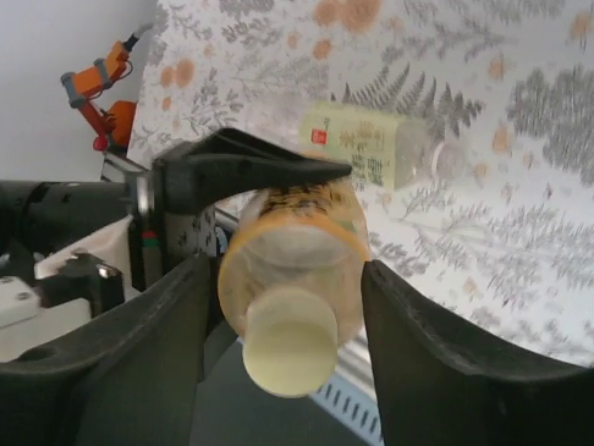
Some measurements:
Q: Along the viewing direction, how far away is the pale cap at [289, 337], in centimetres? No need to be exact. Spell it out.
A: Fifteen centimetres
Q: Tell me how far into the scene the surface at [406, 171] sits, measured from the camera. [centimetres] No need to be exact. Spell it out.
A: Forty centimetres
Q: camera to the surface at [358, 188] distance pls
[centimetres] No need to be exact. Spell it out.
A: Forty-seven centimetres
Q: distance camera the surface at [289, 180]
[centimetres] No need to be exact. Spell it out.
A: Twenty-four centimetres
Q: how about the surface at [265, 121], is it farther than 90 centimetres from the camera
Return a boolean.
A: False
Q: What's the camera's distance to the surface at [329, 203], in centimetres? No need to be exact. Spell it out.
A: Twenty-two centimetres
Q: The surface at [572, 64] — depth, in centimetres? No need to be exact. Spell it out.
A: Thirty-five centimetres
